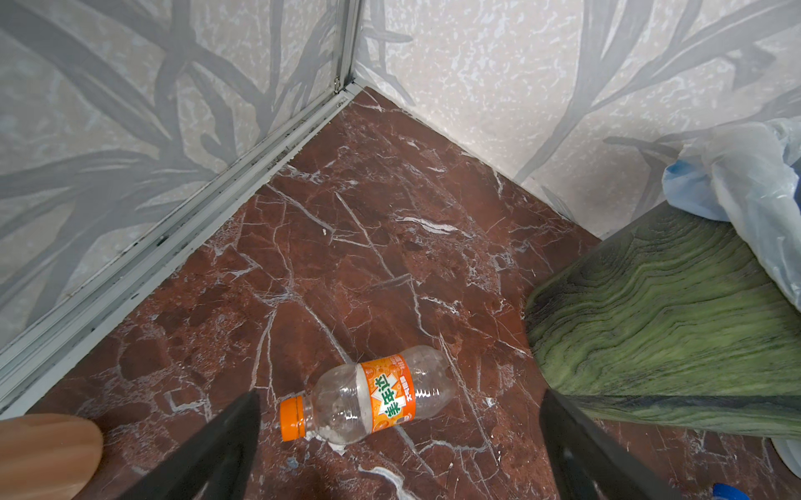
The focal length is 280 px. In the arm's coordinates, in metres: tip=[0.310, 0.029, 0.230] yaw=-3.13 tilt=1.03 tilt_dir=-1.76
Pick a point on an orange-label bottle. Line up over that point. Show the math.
Orange-label bottle: at (368, 400)
Spot straight below the gripper: (330, 420)
Gap right in the picture ≈ 0.029 m
Gap up in the picture ≈ 0.015 m
Picture right, in the arm's axes = (cos(yaw), sin(yaw)) = (cos(-3.13), sin(-3.13)) = (-1.000, -0.012)
Picture up, in the arm's axes = (-sin(yaw), cos(yaw)) = (0.012, -1.000)
Move = gap right × picture right + gap up × picture up = 0.029 × (-1.000, -0.012) + 0.015 × (0.012, -1.000) = (-0.029, -0.015) m
Target = tip + move = (0.310, 0.029) + (-0.029, -0.015) = (0.281, 0.014) m
Length of the move = √((-0.029)² + (-0.015)²) = 0.033 m
Lined up already (within 0.02 m)? 0.033 ≥ 0.02, so no
